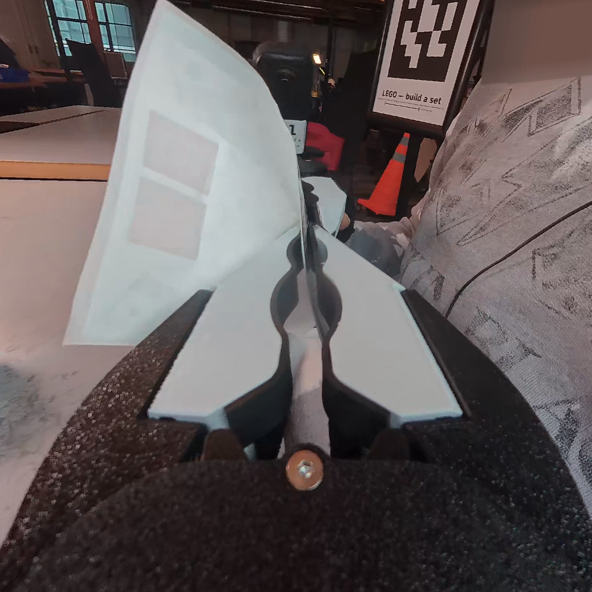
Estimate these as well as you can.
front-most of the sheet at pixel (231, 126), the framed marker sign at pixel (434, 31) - the sheet
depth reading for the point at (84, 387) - 10.0 inches
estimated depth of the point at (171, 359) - 3.1 inches
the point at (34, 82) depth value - 122.8 inches
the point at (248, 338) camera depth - 3.3 inches
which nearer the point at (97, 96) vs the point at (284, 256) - the point at (284, 256)
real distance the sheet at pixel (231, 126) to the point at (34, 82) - 174.2 inches
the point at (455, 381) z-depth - 2.8 inches
